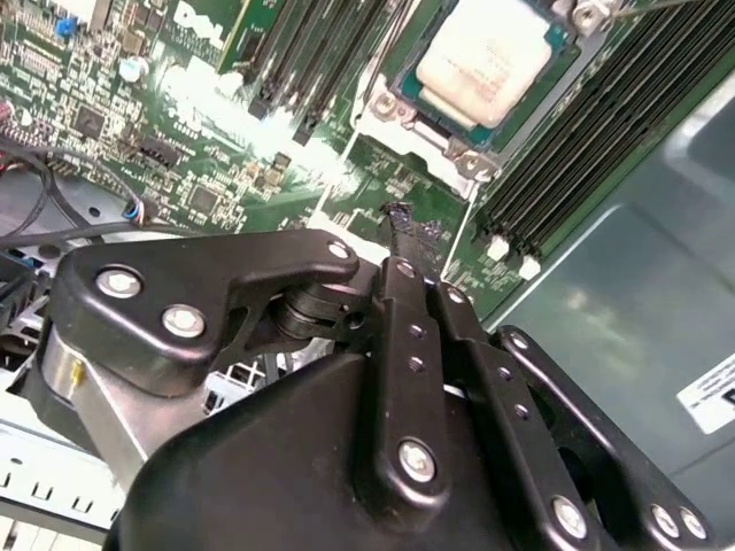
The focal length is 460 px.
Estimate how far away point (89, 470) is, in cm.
20.6
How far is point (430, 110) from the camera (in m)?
0.19
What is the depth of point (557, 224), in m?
0.22
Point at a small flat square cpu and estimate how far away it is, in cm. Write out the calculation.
Location: (489, 59)
Opposite edges: (442, 26), (527, 87)
Span in pixels = sqrt((527 - 442)^2 + (87 - 26)^2) = 105 px
Actual span ≈ 4.3 cm
Depth = focal length * actual span / span in pixels = 460 * 4.3 / 105 = 18.8 cm
